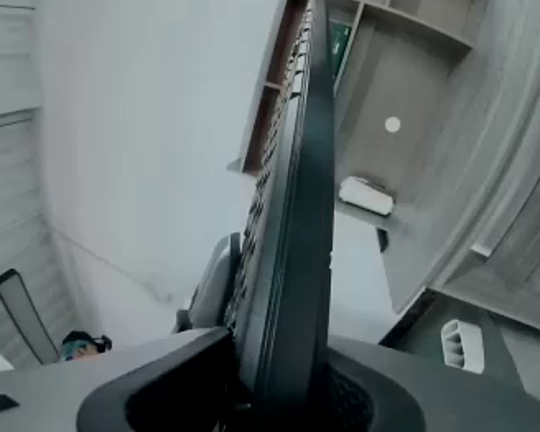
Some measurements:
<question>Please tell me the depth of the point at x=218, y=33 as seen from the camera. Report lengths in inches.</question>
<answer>32.2 inches</answer>
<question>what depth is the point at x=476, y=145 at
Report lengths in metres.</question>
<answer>0.446 metres</answer>
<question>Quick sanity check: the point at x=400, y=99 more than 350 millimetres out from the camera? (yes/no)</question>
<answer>yes</answer>
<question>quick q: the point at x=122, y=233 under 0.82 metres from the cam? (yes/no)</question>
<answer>no</answer>
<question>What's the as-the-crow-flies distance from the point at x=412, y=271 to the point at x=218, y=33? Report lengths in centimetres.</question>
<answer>102.9 centimetres</answer>
